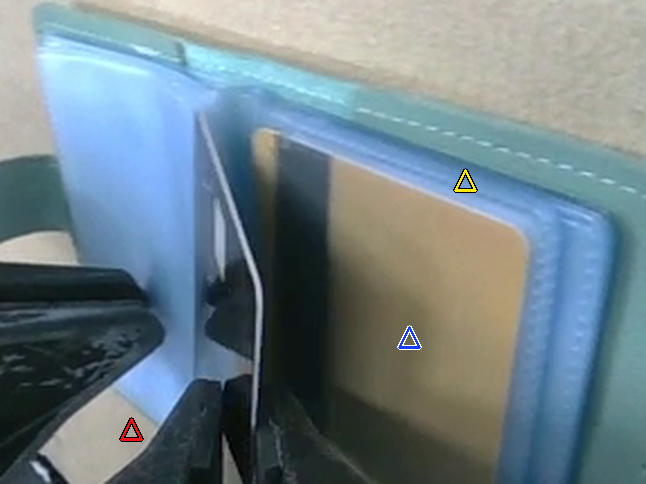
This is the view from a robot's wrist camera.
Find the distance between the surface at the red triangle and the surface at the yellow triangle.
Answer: 163mm
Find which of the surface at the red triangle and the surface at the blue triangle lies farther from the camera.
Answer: The surface at the red triangle
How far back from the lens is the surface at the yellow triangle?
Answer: 114mm
